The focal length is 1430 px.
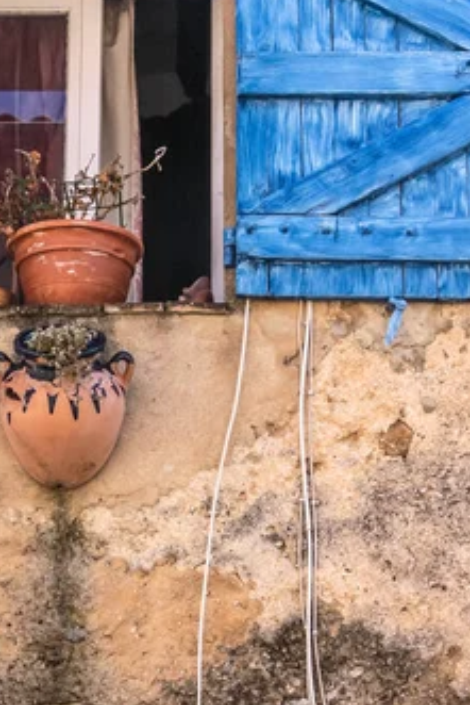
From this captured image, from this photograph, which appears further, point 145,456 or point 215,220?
point 215,220

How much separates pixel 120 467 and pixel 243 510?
15.7 inches

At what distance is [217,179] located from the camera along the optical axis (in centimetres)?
527

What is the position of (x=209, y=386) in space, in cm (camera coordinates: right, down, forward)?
(-8, 10, 440)

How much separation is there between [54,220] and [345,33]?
1107 millimetres

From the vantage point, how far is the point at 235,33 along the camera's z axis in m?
4.71

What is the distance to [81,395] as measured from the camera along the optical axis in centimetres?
416

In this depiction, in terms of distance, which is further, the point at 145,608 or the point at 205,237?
the point at 205,237

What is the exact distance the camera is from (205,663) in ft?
13.7

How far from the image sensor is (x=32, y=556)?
4.29 meters

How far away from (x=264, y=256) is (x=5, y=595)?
130 cm

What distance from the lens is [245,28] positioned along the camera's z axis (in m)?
4.64

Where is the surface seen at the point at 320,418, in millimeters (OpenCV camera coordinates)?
(260, 202, 4381)

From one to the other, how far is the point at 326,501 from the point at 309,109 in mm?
1237

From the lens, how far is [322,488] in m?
4.33

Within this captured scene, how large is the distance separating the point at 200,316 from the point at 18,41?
161 cm

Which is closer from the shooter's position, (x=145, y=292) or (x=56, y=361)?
(x=56, y=361)

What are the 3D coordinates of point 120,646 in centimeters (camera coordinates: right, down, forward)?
(-34, 87, 421)

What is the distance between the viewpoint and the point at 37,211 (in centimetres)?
467

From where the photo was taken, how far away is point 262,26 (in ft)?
15.2

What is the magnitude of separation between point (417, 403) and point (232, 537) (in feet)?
2.29
